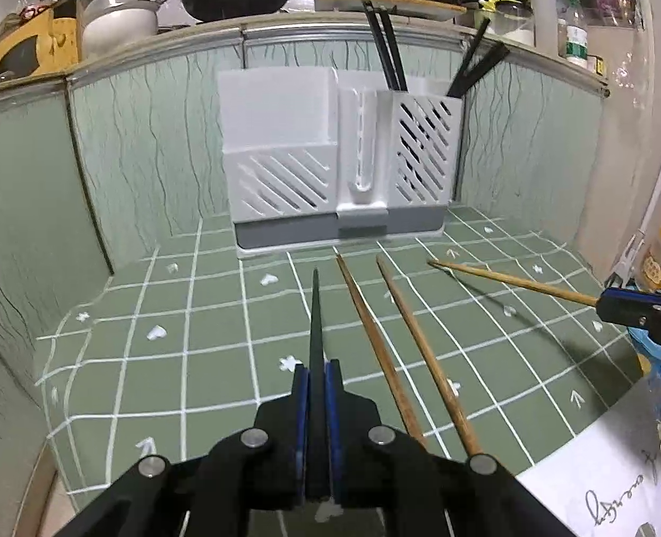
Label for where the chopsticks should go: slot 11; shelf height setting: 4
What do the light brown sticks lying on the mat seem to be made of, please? Wood or bamboo
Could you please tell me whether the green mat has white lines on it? Yes, it does.
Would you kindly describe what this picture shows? A dark gripper reaches over a green mat with a white grid, where wooden sticks lie in front of a white and grey utensil holder with black sticks standing in it.
Is the distance from the camera to the point at (388, 433) greater than the distance to the white utensil holder near (341, 168)? True or false? false
Range to the point at (387, 312), in cm? Number only. 25.6
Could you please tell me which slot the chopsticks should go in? The chopsticks should go in slot 11.
